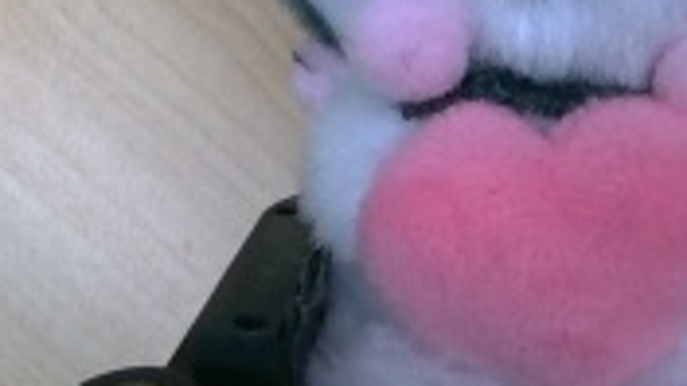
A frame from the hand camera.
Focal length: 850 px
(1) How far back from the lens is the spot at pixel (361, 157), in metres?
Solution: 0.084 m
(2) How far back from the lens is the spot at pixel (177, 224), in metres?
Solution: 0.191 m
(3) How far back from the lens is the spot at pixel (337, 212), in metres?
Solution: 0.088 m
(4) How far back from the lens is the spot at pixel (294, 309), in metres?
Solution: 0.082 m
(5) How far back from the lens is the spot at pixel (427, 309), in metres?
Solution: 0.076 m
(6) How far back from the lens is the spot at pixel (677, 157), in metres?
Solution: 0.069 m
(7) Check whether the distance from the camera to the spot at pixel (400, 99) exceeds 0.2 m.
Solution: no
